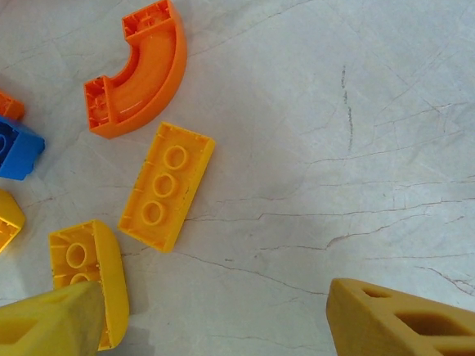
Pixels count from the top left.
Keeping the gripper fixed, to line up with it the blue brick at (6,146) would have to be pushed in this view to the right.
Which way the blue brick at (6,146) moves to reach the curved orange brick at (125,101), left or right in the image: right.
To line up with the gripper, the yellow block at (158,206) must be moved to the right in this image.
Toward the yellow block at (158,206), the blue brick at (6,146) must move in the image in this vertical direction: down.
Sliding the curved orange brick at (125,101) over to the yellow block at (158,206) would move it in the image in this vertical direction: down.
